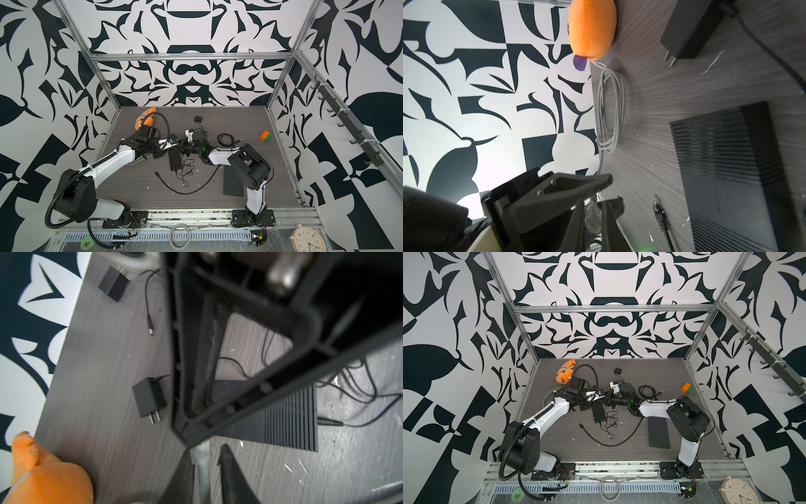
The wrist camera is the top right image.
**How far across, left or right, is the black ribbed switch at (x=730, y=163) from the jaws?**
10.3 centimetres to the right

**how far is the black ribbed switch at (x=730, y=163) in front of gripper along the direction its pointing**
roughly 2.1 centimetres

**In the gripper's own coordinates, how far up or down is the black ribbed switch at (x=730, y=163) from its approach axis?**
1.7 centimetres up

